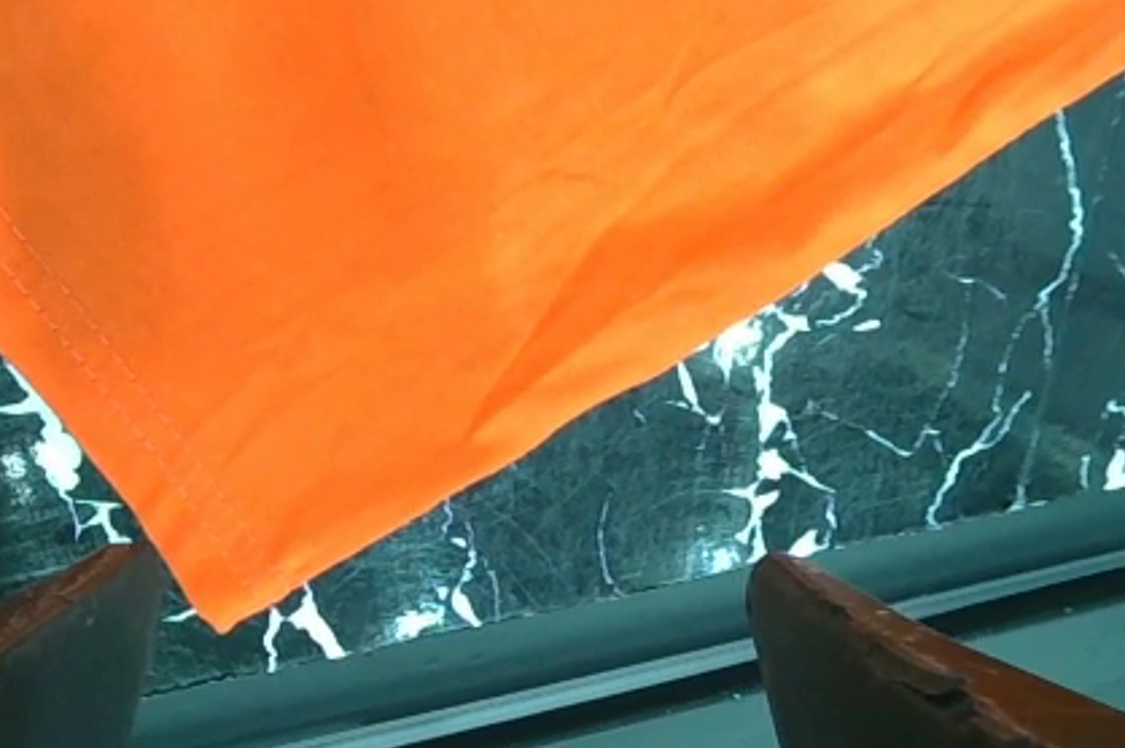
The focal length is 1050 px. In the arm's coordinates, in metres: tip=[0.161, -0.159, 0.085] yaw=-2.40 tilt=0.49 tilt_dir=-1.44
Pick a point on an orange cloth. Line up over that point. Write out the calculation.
Orange cloth: at (340, 127)
Where the gripper would land: (350, 377)
Error right in the image ≈ 0.000 m
Error up in the image ≈ 0.049 m
Image right, in the arm's axes = (cos(yaw), sin(yaw)) = (cos(-2.40), sin(-2.40)) = (-0.737, -0.675)
Image up, in the arm's axes = (-sin(yaw), cos(yaw)) = (0.675, -0.737)
Move = error right × image right + error up × image up = 0.000 × (-0.737, -0.675) + 0.049 × (0.675, -0.737) = (0.033, -0.036) m
New position = tip + move = (0.161, -0.159) + (0.033, -0.036) = (0.194, -0.195) m
Distance to move = √(0.033² + (-0.036)²) = 0.049 m
Lined up to begin with (within 0.02 m)? 0.049 ≥ 0.02, so no
